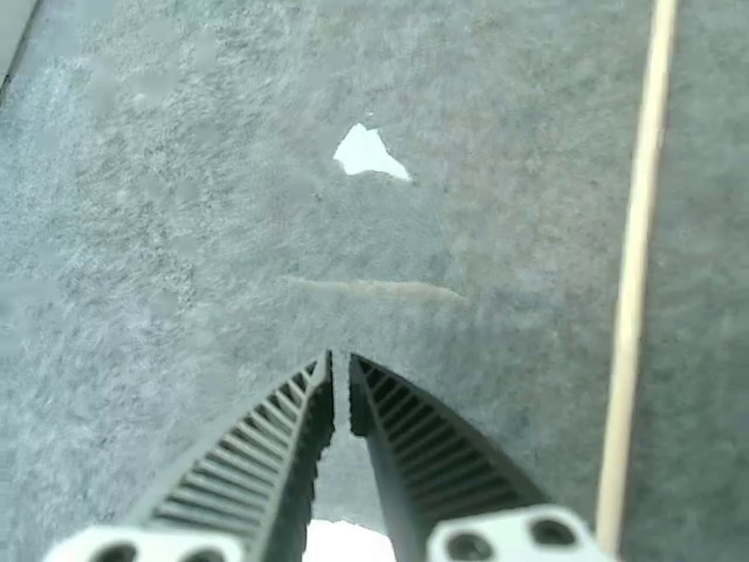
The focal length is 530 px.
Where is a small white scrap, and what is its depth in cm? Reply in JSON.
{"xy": [371, 153], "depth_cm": 19.3}
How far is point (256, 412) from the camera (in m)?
0.104
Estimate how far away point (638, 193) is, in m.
0.164
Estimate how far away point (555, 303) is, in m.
0.163
